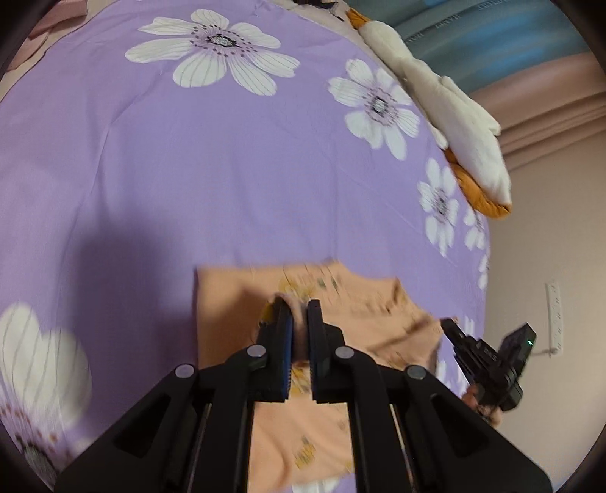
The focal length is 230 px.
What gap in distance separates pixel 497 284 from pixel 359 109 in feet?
4.255

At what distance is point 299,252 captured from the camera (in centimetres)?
21.8

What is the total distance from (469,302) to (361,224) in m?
0.594

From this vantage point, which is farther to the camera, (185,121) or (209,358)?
(185,121)

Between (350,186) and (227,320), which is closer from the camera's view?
(227,320)

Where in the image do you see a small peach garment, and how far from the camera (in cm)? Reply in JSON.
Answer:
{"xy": [235, 303], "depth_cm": 14.8}

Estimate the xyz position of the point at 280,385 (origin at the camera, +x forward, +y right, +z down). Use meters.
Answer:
(0.066, -0.008, 0.045)

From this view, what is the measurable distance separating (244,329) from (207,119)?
0.620 ft

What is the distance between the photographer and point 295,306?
11.0 centimetres

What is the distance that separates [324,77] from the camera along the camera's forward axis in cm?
34.3

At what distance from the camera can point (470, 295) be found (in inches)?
24.73

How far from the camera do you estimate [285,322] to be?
0.325 ft

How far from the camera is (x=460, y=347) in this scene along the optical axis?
26.1 cm

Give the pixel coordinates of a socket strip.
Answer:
(554, 319)

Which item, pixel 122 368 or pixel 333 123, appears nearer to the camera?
pixel 122 368

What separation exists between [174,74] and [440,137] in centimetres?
67.1

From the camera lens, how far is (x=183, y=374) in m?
0.062

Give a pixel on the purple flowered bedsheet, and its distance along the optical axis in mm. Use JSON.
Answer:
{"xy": [227, 182], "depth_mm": 186}

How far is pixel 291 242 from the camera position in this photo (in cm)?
21.5

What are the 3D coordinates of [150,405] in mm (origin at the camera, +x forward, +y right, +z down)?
(46, -46, 47)
